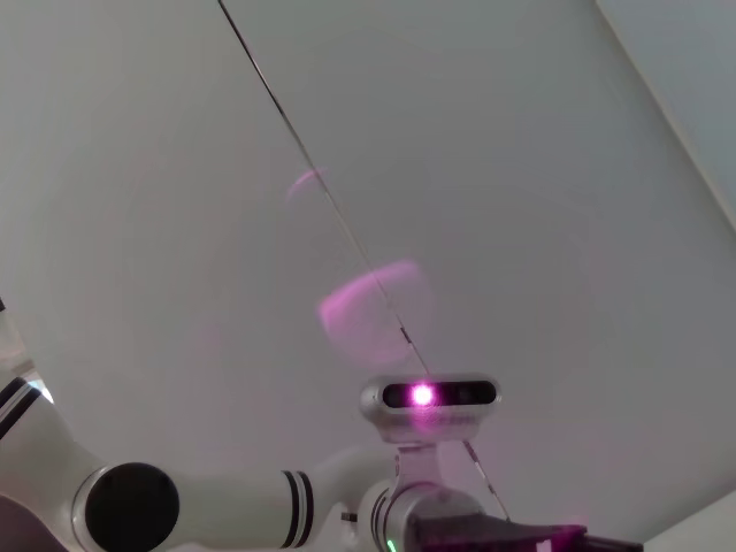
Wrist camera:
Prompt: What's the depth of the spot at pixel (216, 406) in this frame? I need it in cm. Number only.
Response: 83.0

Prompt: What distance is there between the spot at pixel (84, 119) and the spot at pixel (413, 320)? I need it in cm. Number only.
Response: 45.4

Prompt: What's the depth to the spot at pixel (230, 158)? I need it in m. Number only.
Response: 0.831

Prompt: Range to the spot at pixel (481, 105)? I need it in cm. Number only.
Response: 82.1

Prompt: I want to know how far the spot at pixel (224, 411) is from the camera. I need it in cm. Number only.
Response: 83.0

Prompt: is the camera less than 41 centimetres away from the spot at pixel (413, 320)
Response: No

